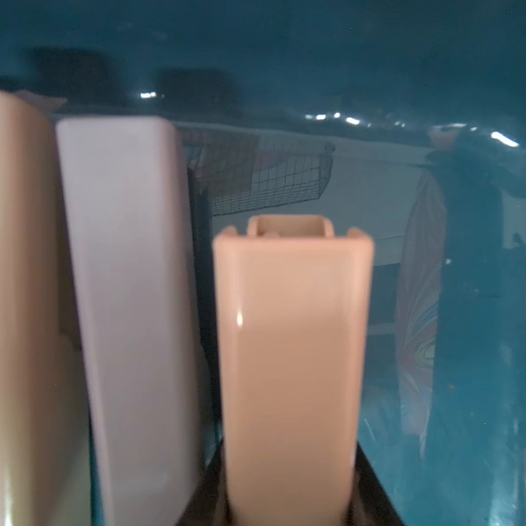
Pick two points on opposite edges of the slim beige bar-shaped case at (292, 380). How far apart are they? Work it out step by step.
Physical size ≈ 2.7 cm
Endpoints: (221, 380), (361, 380)
Size in pixels = 361 − 221 = 140 px
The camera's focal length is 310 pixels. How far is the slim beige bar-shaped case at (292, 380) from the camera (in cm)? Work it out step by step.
Distance from the camera = focal length × physical size / size in pixels = 310 × 2.7 / 140 = 6.0 cm
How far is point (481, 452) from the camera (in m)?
0.125
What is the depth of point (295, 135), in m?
0.107
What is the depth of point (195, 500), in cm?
6.5
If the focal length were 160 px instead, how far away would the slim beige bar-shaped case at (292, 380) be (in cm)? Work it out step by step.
Distance from the camera = focal length × physical size / size in pixels = 160 × 2.7 / 140 = 3.1 cm
